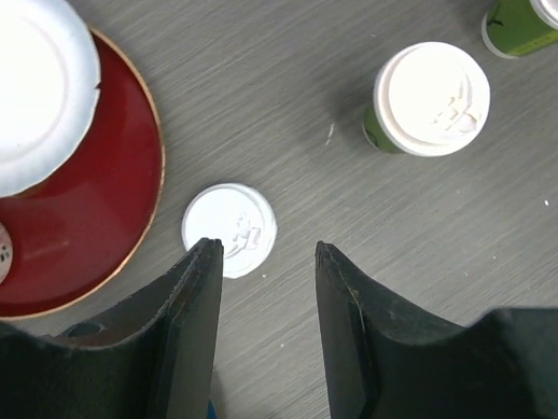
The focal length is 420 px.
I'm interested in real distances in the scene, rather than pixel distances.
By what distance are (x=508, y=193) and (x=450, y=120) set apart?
170 millimetres

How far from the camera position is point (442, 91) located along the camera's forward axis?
0.32m

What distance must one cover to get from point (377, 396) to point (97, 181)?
1.348 ft

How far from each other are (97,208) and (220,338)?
0.590 feet

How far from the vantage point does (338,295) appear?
0.10m

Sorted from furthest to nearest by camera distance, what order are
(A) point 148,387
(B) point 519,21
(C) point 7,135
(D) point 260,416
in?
(D) point 260,416 > (C) point 7,135 > (B) point 519,21 > (A) point 148,387

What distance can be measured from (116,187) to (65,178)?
0.05 m

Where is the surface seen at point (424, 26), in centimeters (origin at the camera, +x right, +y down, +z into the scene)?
(15.3, -19.2, 43.5)

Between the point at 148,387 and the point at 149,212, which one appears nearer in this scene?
the point at 148,387

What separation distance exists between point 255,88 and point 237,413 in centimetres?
33.0

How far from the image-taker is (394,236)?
0.44m

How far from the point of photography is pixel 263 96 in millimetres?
429

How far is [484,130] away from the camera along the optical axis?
1.441 feet

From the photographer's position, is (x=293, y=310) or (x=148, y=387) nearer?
(x=148, y=387)

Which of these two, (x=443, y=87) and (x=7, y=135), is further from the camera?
(x=7, y=135)

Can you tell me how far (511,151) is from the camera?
440 mm

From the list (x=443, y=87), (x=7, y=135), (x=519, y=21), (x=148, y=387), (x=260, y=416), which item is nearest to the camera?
(x=148, y=387)

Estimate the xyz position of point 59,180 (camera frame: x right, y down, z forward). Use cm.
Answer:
(-21.9, -2.9, 41.9)

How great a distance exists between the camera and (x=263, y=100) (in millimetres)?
429

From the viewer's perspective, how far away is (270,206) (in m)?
0.43

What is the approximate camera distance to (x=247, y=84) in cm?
42.8

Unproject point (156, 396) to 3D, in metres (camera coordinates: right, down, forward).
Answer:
(-0.019, 0.030, 0.067)
